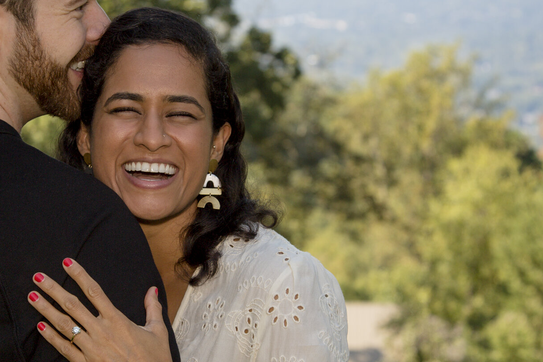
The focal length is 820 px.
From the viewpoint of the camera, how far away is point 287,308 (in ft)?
6.49

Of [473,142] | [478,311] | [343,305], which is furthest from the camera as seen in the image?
[473,142]

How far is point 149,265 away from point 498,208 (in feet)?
98.6

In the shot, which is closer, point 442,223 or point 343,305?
point 343,305

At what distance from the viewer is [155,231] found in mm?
2504

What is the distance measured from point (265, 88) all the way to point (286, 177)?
173 inches

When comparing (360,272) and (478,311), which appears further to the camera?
(360,272)

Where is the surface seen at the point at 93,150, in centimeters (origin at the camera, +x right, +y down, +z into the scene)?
(-54, -9, 245)

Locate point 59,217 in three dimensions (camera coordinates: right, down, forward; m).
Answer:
(-0.39, 0.07, 1.47)

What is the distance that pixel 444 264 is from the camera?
30.1 m

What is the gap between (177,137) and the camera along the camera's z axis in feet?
7.84

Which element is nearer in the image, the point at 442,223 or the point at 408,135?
the point at 442,223

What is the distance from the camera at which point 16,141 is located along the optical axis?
1551 millimetres

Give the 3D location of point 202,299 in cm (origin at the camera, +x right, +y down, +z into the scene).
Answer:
(-19, 33, 224)

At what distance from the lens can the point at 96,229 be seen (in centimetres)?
152

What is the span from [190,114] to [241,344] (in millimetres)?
731

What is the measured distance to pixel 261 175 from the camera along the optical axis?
76.6 ft

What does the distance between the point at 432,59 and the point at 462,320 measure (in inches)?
733

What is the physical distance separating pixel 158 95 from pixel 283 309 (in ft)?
2.53

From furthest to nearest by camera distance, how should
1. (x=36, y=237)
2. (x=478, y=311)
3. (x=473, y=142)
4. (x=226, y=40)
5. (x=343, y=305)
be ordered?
(x=473, y=142)
(x=478, y=311)
(x=226, y=40)
(x=343, y=305)
(x=36, y=237)

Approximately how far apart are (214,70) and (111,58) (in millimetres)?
312

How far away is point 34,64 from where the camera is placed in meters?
1.73

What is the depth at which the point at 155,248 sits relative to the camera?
2.50 metres
